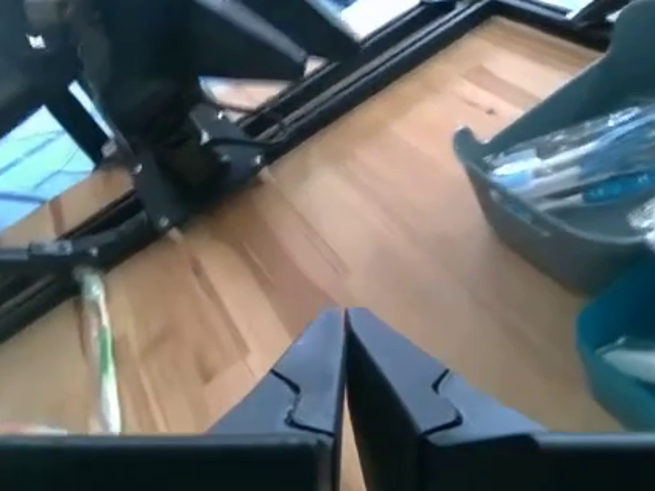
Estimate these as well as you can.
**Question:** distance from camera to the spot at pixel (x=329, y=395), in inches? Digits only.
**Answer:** 2.6

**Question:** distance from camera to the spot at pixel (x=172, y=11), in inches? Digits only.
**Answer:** 7.8

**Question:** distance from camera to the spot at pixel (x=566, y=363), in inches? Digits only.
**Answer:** 12.3

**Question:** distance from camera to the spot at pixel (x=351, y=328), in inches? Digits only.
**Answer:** 3.6

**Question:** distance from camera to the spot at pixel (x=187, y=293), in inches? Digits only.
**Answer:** 17.4

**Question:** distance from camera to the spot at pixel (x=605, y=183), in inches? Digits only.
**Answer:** 14.2

